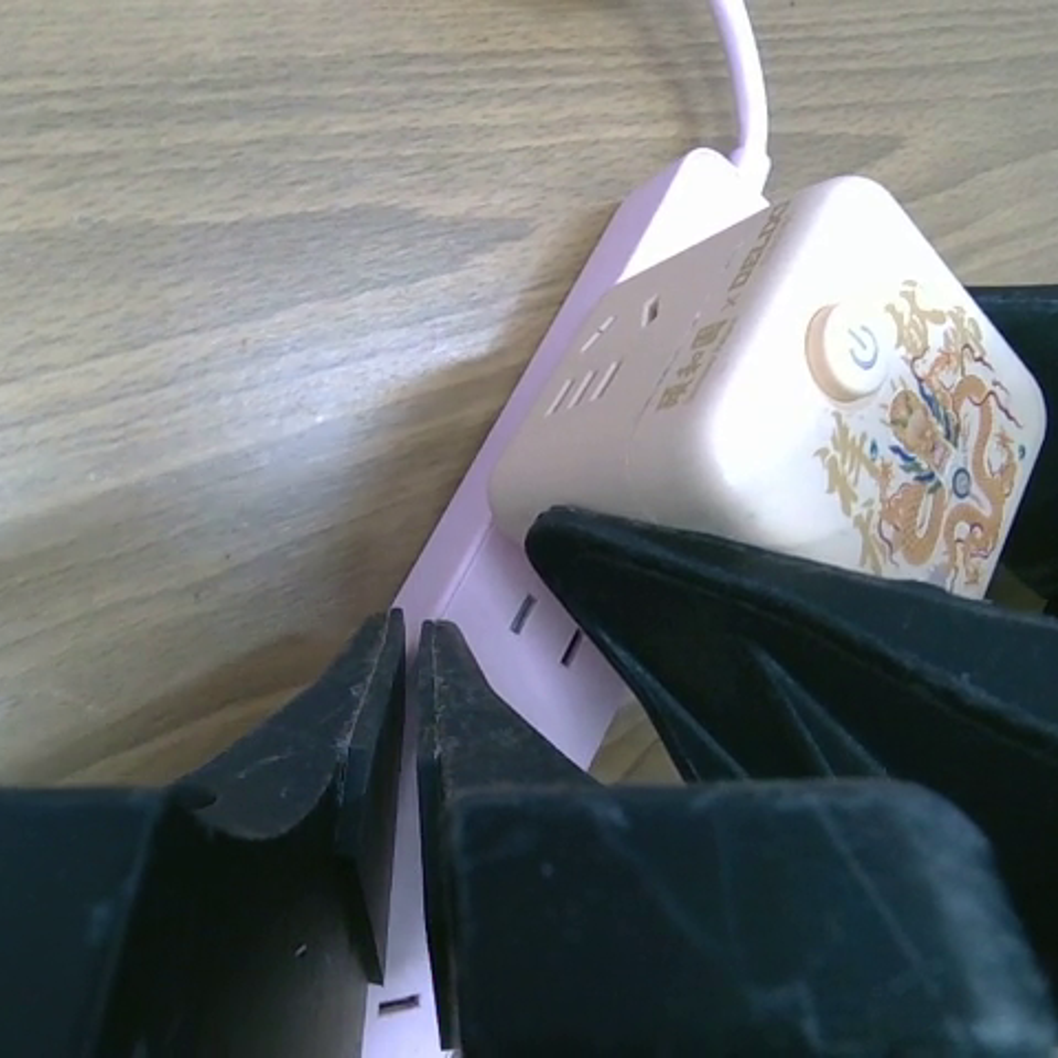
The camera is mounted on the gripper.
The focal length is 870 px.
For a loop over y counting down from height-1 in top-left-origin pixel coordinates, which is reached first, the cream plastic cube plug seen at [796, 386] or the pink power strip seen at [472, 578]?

the pink power strip

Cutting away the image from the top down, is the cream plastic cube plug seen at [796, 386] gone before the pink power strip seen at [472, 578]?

yes

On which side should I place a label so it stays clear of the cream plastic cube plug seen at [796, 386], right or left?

left

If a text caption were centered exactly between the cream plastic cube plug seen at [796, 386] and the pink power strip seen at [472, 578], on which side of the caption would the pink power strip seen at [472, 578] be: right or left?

left

